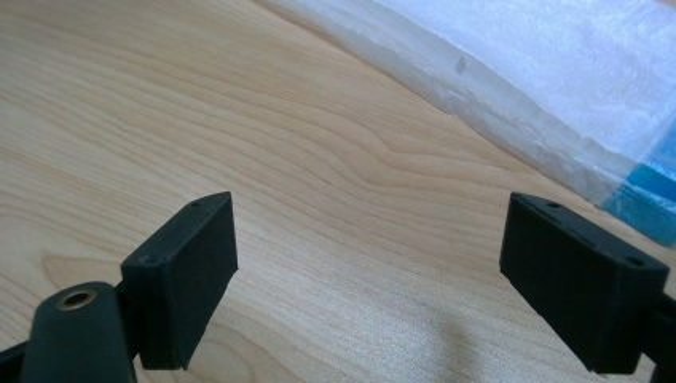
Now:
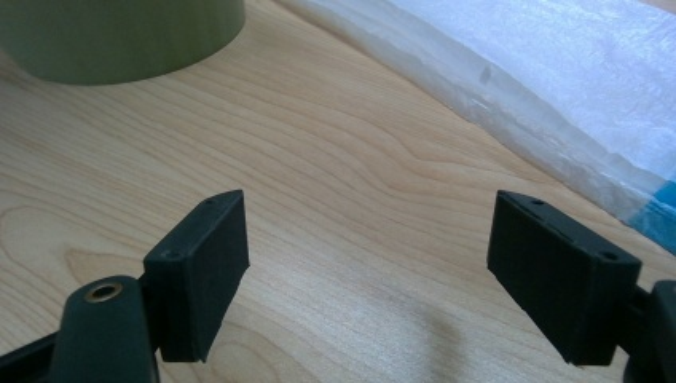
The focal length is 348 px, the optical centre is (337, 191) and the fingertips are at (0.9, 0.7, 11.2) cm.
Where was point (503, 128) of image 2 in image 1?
[478, 118]
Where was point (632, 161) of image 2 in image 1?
[604, 145]
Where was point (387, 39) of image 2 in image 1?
[363, 34]
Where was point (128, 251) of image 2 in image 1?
[107, 255]
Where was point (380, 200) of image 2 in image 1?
[356, 194]
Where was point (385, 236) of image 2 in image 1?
[360, 230]
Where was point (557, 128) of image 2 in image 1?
[531, 115]
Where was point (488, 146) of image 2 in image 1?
[464, 136]
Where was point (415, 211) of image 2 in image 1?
[391, 204]
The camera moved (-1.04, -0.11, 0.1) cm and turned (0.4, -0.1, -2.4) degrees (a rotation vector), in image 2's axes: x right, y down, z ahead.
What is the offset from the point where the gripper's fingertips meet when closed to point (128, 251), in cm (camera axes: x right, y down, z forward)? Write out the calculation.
In image 1: (107, 255)
Lens distortion: small
Corrected for the turn = (107, 255) rotated by (-0.4, 0.1, 2.4) degrees = (105, 248)
Parallax in x = 105 − 128 = -23 px
Pixels from centre = 105 − 337 = -232 px
Depth = (focal length × move right − pixels from centre × move ahead) / parallax = (348 × (-1.04) − (-232) × 0.1) / (-23) = (-361.92 − (-23.2)) / (-23) = -338.72 / (-23) = 14.7 cm
Right of the camera = (x − centre x) × depth / focal length = (128 − 337) × 14.7 / 348 = -8.8 cm
Down from the camera = (y − centre y) × depth / focal length = (251 − 191) × 14.7 / 348 = 2.5 cm
From the fingertips = (right, down, depth) − fingertips = (-8.8, 2.5, 14.7) − (0.9, 0.7, 11.2) = (-9.7, 1.8, 3.5) cm
Between the fingers? no
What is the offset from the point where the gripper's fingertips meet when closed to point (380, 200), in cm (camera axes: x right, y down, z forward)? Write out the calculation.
In image 1: (356, 194)
Lens distortion: small
Corrected for the turn = (356, 194) rotated by (-0.4, 0.1, 2.4) degrees = (356, 197)
Parallax in x = 356 − 380 = -24 px
Pixels from centre = 356 − 337 = 19 px
Depth = (focal length × move right − pixels from centre × move ahead) / parallax = (348 × (-1.04) − 19 × 0.1) / (-24) = (-361.92 − 1.9) / (-24) = -363.82 / (-24) = 15.2 cm
Right of the camera = (x − centre x) × depth / focal length = (380 − 337) × 15.2 / 348 = 1.9 cm
Down from the camera = (y − centre y) × depth / focal length = (200 − 191) × 15.2 / 348 = 0.4 cm
From the fingertips = (right, down, depth) − fingertips = (1.9, 0.4, 15.2) − (0.9, 0.7, 11.2) = (1.0, -0.3, 4.0) cm
Between the fingers? no
